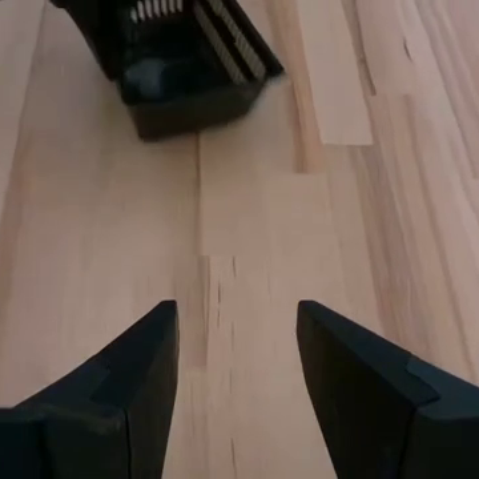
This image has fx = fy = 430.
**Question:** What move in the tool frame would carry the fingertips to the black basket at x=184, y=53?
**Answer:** 2.8 cm left, then 7.6 cm up, then 29.1 cm forward

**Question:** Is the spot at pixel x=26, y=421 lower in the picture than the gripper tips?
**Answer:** Yes

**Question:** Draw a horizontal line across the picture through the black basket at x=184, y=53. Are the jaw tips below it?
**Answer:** Yes

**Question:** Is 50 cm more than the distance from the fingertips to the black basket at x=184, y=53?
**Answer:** Yes

